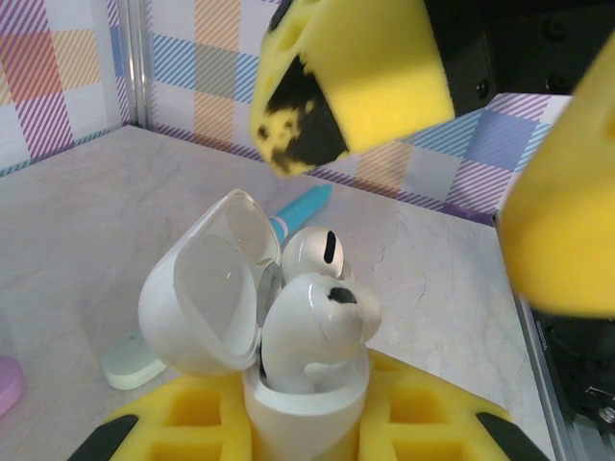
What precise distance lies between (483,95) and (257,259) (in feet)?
0.29

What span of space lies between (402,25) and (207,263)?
2.83 inches

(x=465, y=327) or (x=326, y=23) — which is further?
(x=465, y=327)

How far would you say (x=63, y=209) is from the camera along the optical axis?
483mm

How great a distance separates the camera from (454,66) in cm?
10.3

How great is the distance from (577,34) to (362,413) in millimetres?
104

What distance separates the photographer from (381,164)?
71.1 centimetres

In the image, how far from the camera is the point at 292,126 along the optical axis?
83 mm

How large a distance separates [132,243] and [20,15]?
37.4cm

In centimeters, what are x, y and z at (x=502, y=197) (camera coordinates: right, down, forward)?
(35.9, -6.2, 67.3)

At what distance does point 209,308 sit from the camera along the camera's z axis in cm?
5.6

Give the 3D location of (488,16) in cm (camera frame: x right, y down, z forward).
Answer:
(5.2, -6.0, 10.5)

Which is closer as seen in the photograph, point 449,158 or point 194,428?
point 194,428

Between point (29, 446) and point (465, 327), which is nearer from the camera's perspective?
point (29, 446)

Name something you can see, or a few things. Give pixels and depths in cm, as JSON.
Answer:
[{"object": "pale mint case", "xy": [130, 365], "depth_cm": 29.1}, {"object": "white charging case", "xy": [306, 408], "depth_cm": 5.3}]

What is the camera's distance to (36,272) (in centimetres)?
38.8

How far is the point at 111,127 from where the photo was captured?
2.452ft

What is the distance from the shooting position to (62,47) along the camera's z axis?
0.59 meters
